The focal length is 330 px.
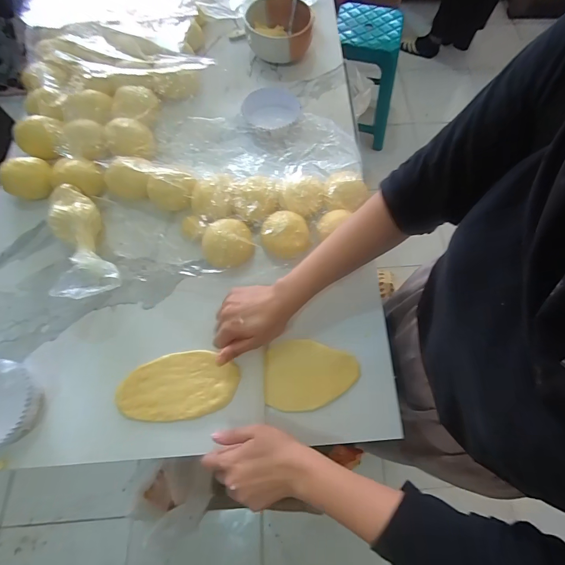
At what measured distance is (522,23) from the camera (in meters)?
1.692

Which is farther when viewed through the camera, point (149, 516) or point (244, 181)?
point (149, 516)

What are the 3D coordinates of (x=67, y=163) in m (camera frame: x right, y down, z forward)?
(-0.317, -0.178, 0.524)

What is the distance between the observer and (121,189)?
1.747 feet

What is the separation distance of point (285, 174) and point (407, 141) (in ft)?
4.182

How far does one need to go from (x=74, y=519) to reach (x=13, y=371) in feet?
3.242

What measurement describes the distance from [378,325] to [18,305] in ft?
1.643

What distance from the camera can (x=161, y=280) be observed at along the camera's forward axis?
49.8cm

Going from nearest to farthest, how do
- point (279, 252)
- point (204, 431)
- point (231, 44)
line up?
point (204, 431) → point (279, 252) → point (231, 44)

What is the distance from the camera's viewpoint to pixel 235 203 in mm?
488

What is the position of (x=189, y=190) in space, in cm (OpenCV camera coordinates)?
(-13.3, -13.6, 50.2)

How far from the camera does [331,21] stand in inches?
28.14

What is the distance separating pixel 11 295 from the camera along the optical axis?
0.504 meters

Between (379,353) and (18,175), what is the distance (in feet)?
1.932

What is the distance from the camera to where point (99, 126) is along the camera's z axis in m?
0.561

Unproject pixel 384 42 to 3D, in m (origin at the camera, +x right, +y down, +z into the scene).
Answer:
(0.395, -0.909, 1.205)

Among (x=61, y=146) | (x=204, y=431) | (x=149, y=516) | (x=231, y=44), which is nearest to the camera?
(x=204, y=431)

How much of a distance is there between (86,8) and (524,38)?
2237mm

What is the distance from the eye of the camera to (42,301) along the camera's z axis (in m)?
0.499

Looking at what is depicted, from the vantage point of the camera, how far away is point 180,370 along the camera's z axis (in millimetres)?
453

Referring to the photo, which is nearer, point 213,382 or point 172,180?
point 213,382

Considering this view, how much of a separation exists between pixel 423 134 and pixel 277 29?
1135mm
